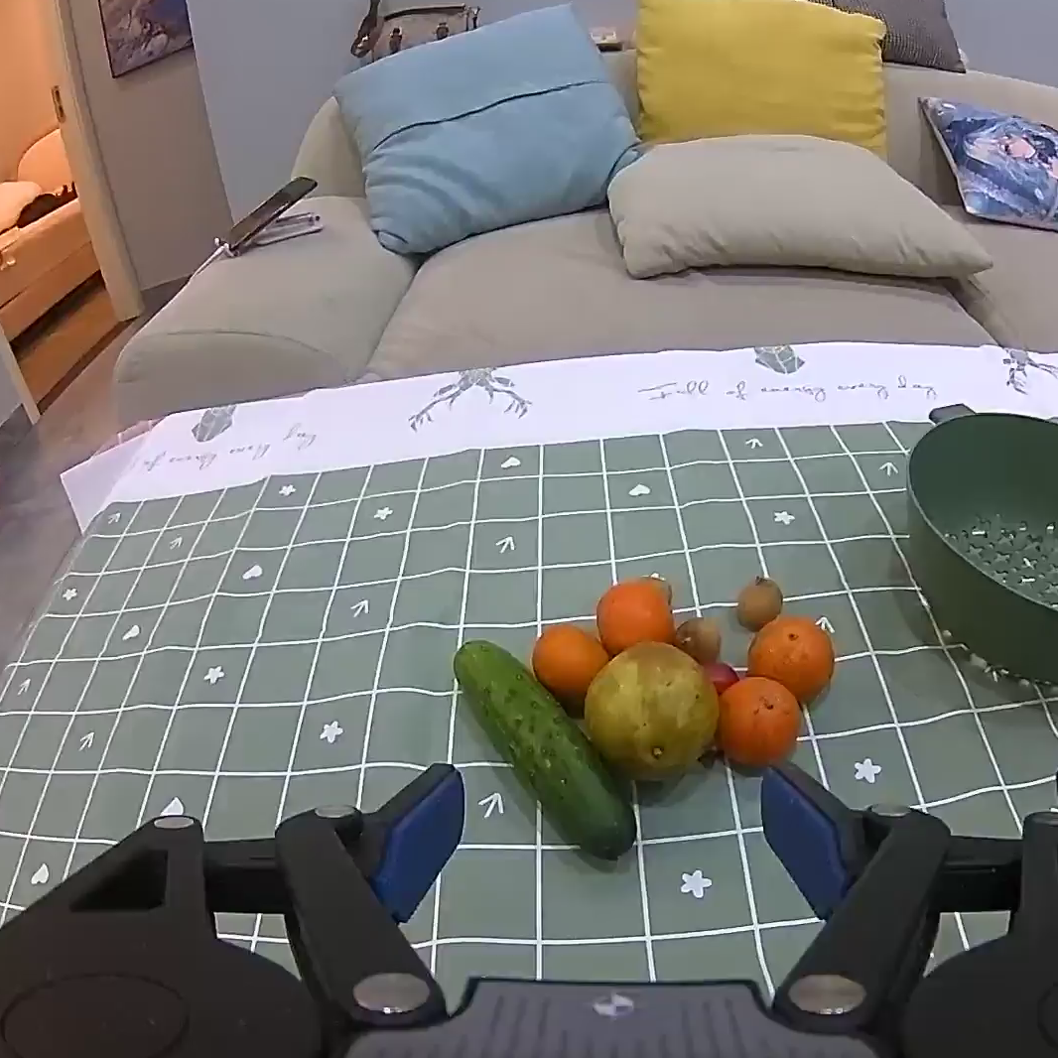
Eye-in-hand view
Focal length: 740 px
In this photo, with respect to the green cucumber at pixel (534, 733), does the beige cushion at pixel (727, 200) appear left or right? Right.
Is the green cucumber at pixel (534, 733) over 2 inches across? No.
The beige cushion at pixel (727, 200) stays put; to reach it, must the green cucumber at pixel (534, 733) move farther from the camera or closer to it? Farther.
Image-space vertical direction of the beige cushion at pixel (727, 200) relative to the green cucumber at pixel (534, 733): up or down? Up.
